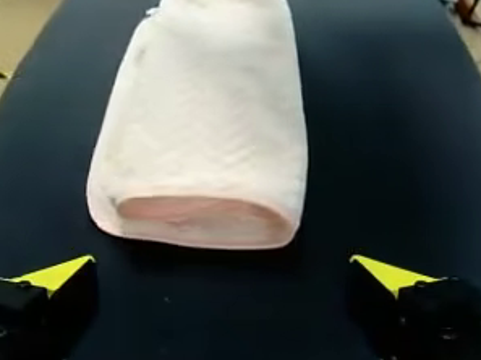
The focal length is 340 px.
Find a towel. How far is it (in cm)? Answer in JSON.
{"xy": [198, 164], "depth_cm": 27.6}
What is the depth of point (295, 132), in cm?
31.5
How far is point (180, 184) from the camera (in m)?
0.256
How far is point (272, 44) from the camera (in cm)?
38.9
